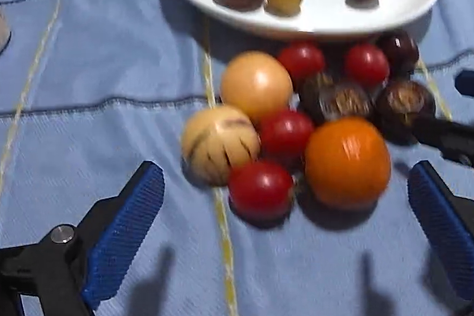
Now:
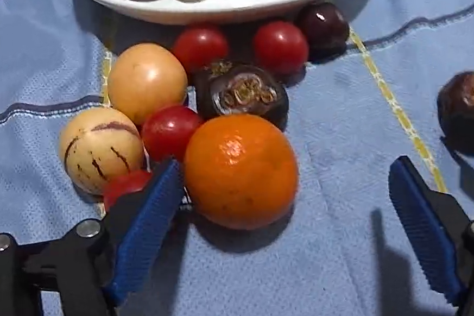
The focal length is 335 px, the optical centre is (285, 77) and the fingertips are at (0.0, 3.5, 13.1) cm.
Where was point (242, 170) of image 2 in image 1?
[360, 161]
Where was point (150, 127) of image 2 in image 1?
[273, 125]
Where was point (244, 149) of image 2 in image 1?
[359, 147]
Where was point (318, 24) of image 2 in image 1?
[397, 50]
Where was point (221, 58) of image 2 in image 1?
[322, 72]
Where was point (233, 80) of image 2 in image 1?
[336, 91]
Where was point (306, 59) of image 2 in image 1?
[386, 78]
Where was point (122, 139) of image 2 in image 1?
[247, 134]
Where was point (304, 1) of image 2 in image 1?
[385, 30]
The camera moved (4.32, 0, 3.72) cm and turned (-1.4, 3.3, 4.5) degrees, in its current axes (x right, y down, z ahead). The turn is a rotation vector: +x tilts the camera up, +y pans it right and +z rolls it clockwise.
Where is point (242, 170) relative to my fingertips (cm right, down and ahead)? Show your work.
In image 1: (360, 161)
Lens distortion: small
Without the rotation = (360, 161) rotated by (1.4, -3.3, -4.5) degrees = (346, 146)
Parallax in x = 346 − 242 = 104 px
Pixels from centre = 346 − 285 = 61 px
Depth = (focal length × move right − pixels from centre × move ahead) / parallax = (335 × 4.32 − 61 × 3.72) / 104 = (1447.2 − 226.92) / 104 = 1220.28 / 104 = 11.7 cm
Right of the camera ≈ -1.5 cm
Down from the camera ≈ 3.4 cm
From the fingertips = (right, down, depth) − fingertips = (-1.5, 3.4, 11.7) − (0.0, 3.5, 13.1) = (-1.5, -0.1, -1.4) cm
Between the fingers? yes
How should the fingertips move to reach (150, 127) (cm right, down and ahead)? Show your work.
In image 1: (273, 125)
Lens distortion: too large to triangulate
Depth by eye ≈ 13.4 cm
Right of the camera ≈ -5.8 cm
Down from the camera ≈ 2.2 cm
From the fingertips = (right, down, depth) − fingertips = (-5.8, 2.2, 13.4) − (0.0, 3.5, 13.1) = (-5.8, -1.3, 0.3) cm
Between the fingers? no
